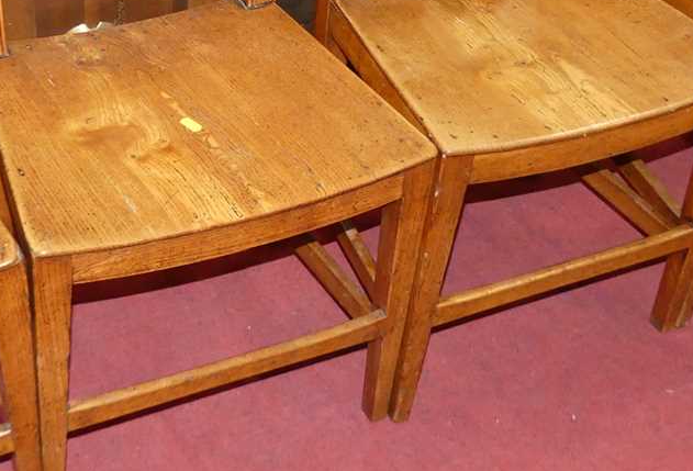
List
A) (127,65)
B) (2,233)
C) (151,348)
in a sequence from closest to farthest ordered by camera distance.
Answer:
(2,233)
(127,65)
(151,348)

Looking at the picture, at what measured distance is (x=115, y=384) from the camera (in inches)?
72.9

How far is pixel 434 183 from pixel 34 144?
0.50 m

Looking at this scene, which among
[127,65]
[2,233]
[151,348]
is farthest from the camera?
[151,348]

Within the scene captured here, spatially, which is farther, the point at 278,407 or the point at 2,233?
the point at 278,407

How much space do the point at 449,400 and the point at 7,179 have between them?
79 centimetres

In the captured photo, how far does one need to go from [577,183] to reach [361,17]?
74 cm

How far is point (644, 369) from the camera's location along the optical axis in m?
1.99

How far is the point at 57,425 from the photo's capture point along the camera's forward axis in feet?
4.96

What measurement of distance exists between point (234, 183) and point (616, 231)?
100 centimetres

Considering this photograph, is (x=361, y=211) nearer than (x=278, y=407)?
Yes

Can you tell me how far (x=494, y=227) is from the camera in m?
2.22

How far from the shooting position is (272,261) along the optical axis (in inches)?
82.6

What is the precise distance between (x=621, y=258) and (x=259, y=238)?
0.63 metres

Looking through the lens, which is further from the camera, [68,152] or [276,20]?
[276,20]

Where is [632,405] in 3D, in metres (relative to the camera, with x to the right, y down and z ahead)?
(0.42, 0.25, 1.93)

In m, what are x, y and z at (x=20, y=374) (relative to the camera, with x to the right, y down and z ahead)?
(-0.38, 0.16, 1.45)

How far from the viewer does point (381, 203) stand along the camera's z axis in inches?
60.9

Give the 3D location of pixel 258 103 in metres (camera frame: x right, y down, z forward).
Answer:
(-0.11, -0.17, 1.57)

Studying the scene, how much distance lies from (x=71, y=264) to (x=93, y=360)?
1.84 feet

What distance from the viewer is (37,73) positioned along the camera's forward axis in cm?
158

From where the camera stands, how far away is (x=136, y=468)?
68.6 inches

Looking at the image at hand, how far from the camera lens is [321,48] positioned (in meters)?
1.68
